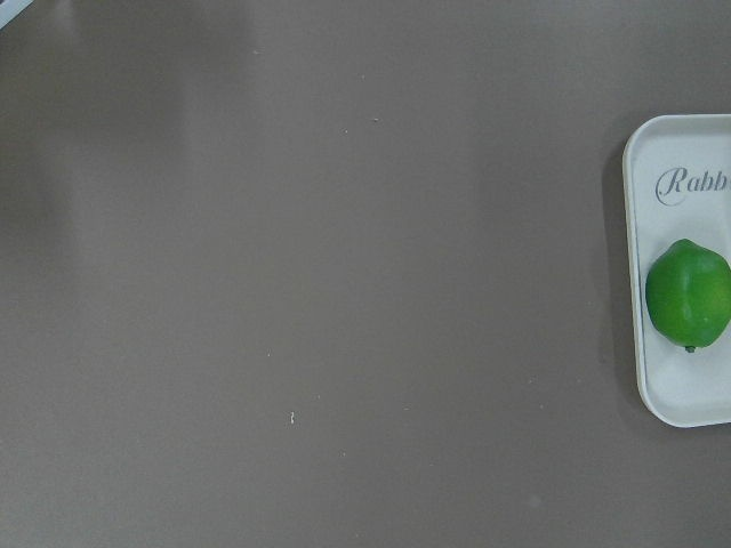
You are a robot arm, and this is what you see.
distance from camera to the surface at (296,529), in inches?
I'd say 13.8 inches.
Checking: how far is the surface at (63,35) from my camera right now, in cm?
It's about 33.7 centimetres away.
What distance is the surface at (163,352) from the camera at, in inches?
About 13.4 inches from the camera.
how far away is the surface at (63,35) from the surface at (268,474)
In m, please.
~0.312 metres
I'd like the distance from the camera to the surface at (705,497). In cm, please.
That's 38.7 centimetres.
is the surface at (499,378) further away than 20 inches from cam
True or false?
false
